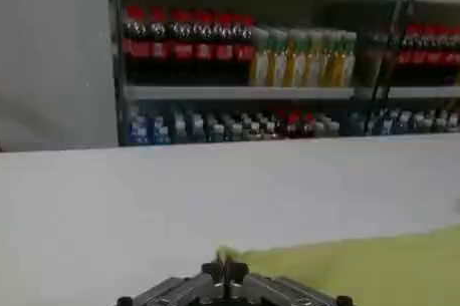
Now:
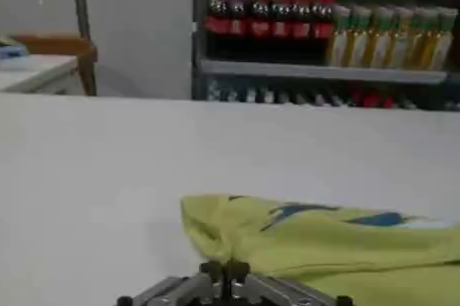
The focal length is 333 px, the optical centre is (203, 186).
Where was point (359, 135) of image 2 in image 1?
[356, 174]
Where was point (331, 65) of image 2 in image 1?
[255, 86]
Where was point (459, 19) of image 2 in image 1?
[357, 41]
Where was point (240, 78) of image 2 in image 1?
[165, 102]
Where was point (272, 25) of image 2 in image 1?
[196, 48]
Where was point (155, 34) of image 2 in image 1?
[58, 57]
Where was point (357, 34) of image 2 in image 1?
[276, 55]
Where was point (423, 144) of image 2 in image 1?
[419, 178]
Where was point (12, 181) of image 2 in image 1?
out of view
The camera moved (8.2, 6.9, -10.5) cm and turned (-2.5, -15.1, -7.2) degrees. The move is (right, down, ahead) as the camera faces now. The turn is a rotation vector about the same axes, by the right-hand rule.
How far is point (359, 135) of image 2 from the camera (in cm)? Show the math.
In image 1: (356, 174)
Lens distortion: small
Without the rotation = (356, 174) rotated by (2.5, 15.1, 7.2) degrees = (482, 185)
Disparity in x = 482 - 359 = 123 px
Pixels from centre = 482 - 203 = 279 px
Depth = (focal length × move right - pixels from centre × move ahead) / disparity = (333 × 8.2 - 279 × (-10.5)) / 123 = (2730.6 - (-2929.5)) / 123 = 5660.1 / 123 = 46.0 cm
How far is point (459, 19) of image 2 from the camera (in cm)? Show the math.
In image 1: (357, 41)
Lens distortion: small
Without the rotation = (357, 41) rotated by (2.5, 15.1, 7.2) degrees = (510, 24)
Disparity in x = 510 - 459 = 51 px
Pixels from centre = 510 - 203 = 307 px
Depth = (focal length × move right - pixels from centre × move ahead) / disparity = (333 × 8.2 - 307 × (-10.5)) / 51 = (2730.6 - (-3223.5)) / 51 = 5954.1 / 51 = 116.7 cm
